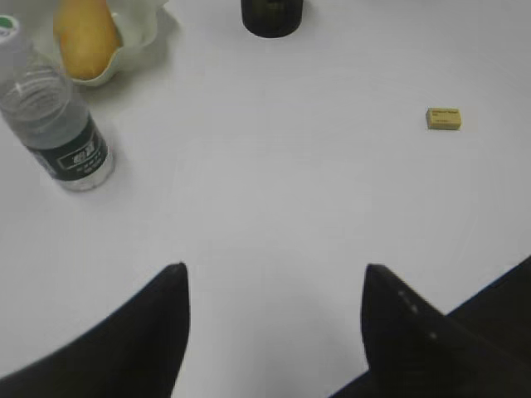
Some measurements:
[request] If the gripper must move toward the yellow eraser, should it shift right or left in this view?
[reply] Right.
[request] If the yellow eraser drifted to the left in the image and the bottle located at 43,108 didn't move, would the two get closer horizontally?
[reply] Yes.
